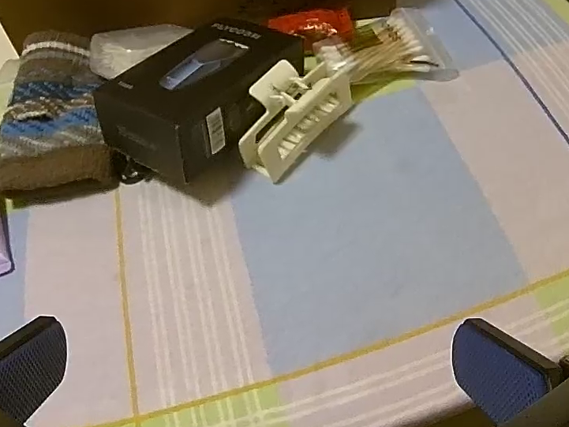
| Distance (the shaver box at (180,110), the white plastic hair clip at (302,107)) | 75 millimetres |
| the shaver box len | 143 millimetres |
